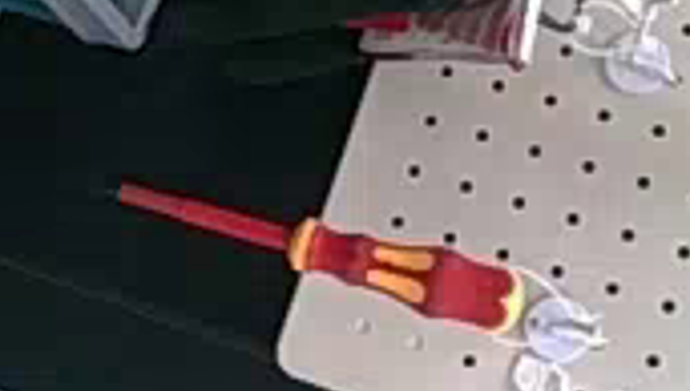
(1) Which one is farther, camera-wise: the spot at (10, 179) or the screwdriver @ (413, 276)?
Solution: spot at (10, 179)
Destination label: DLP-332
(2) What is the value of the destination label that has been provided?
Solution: DLP-332
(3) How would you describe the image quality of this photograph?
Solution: The image is blurry and low in resolution, with a very dark area on the left.
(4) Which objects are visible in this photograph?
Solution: Screwdriver, pegboard, white hooks, partial containers
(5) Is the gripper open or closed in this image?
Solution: No gripper is visible
